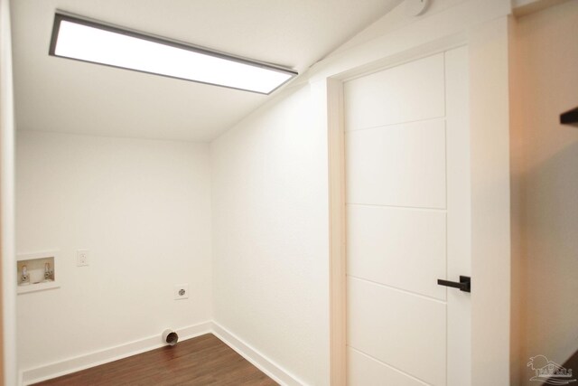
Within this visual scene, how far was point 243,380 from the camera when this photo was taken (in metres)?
2.46

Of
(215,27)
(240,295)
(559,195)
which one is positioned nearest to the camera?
(559,195)

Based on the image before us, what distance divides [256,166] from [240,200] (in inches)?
16.1

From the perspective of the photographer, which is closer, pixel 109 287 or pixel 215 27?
pixel 215 27

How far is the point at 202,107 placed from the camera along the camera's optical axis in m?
2.49

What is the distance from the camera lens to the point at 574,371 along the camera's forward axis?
1.04 meters

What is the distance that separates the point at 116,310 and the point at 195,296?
2.44ft

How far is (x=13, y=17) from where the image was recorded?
1362 mm

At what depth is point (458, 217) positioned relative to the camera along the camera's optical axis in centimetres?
146

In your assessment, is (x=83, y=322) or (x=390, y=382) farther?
(x=83, y=322)

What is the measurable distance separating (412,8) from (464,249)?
1.17 metres

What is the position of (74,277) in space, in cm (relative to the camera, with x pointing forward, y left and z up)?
(267, 184, -73)

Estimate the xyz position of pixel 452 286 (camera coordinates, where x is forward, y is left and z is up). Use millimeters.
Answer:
(1456, -768, -436)

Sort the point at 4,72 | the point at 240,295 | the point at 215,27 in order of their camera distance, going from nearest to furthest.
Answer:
the point at 4,72
the point at 215,27
the point at 240,295

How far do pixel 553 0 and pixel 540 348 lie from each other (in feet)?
4.36

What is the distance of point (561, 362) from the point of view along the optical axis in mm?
1174

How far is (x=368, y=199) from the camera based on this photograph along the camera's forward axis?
6.14 feet

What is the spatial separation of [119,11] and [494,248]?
191cm

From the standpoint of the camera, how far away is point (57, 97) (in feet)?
6.75

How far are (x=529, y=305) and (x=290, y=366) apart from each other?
1702 mm

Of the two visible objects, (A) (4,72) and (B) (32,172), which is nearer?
(A) (4,72)

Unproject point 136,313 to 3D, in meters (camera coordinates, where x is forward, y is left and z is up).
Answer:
(2.95, 1.44, -1.14)

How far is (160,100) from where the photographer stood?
230 cm
